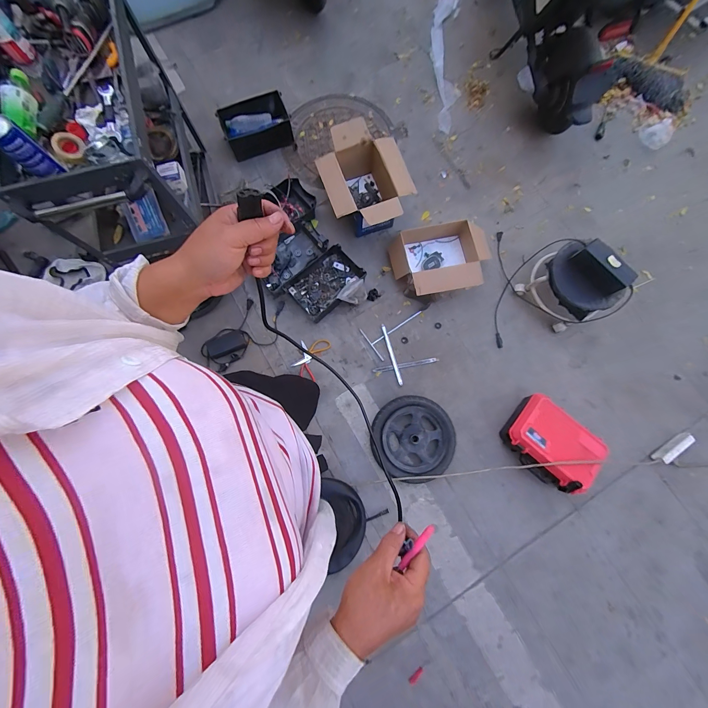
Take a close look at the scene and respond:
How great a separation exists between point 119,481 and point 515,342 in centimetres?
155.6

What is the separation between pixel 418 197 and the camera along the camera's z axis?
1.631 meters

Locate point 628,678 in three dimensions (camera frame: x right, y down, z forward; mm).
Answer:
(1055, 1247, 1176)

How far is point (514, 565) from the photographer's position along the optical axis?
4.131ft

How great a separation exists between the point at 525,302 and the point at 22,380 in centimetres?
169.5

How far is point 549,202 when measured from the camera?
1.619 metres

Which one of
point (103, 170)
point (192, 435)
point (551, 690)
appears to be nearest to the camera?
point (192, 435)

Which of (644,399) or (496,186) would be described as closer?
(644,399)

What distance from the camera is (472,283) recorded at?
134.1 cm

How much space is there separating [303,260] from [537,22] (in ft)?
5.488

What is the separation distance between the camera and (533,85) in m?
1.582

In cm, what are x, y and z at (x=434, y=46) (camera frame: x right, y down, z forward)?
(48.2, -184.9, 184.2)

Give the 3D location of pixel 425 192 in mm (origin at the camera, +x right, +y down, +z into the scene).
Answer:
(378, -858, 1627)

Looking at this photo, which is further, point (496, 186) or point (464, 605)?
point (496, 186)

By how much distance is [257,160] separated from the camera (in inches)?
65.07

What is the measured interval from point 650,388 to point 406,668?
158.6cm

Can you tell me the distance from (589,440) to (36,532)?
160.6cm

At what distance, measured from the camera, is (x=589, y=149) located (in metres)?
1.694

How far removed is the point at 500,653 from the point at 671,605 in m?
0.725

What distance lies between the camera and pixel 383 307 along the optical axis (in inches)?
57.28

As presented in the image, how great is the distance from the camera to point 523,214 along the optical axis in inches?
62.58

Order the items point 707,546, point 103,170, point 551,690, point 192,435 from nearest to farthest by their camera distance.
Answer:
point 192,435
point 103,170
point 551,690
point 707,546

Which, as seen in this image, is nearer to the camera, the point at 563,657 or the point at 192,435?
the point at 192,435
